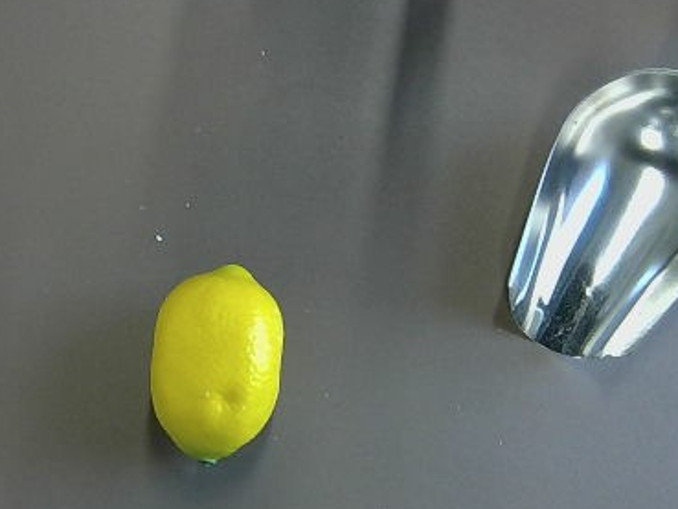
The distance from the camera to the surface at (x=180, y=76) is 18.3 in.
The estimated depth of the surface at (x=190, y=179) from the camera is 17.9 in.
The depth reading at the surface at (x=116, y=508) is 16.3 in.
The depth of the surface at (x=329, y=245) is 17.7 in.
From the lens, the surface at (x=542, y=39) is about 19.0 in away.
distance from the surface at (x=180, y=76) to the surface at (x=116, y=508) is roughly 9.1 in
